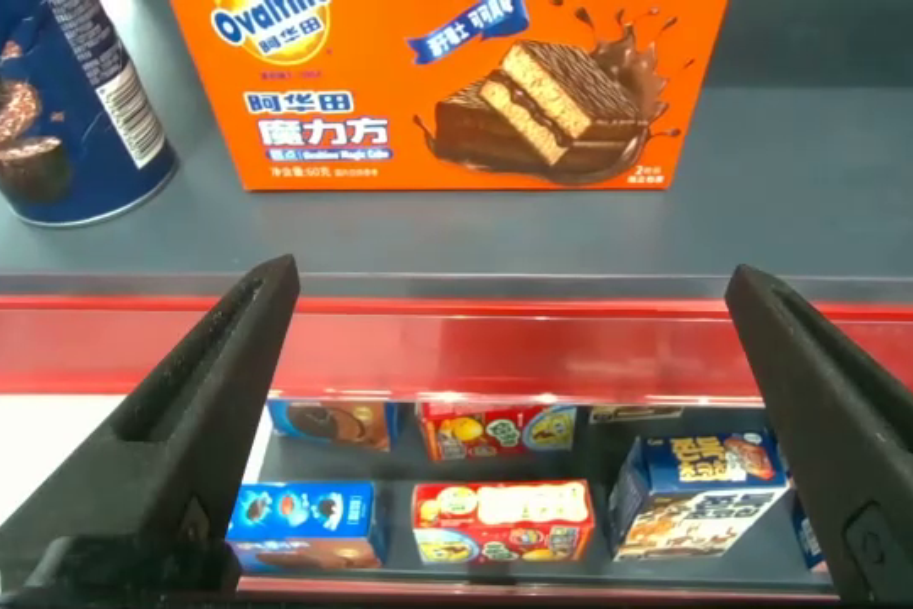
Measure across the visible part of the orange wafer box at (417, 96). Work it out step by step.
Physical size ~ 18.3 cm
Endpoints: (207, 96), (697, 96)
Apparent size = 697 - 207 = 490 px
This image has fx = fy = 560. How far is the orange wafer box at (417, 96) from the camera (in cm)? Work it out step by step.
Distance from the camera = focal length * physical size / apparent size = 560 * 18.3 / 490 = 20.9 cm
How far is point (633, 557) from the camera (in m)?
0.525
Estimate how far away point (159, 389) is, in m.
0.085
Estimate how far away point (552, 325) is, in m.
0.189
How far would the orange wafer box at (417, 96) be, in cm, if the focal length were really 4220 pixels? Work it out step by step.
Distance from the camera = focal length * physical size / apparent size = 4220 * 18.3 / 490 = 157.6 cm
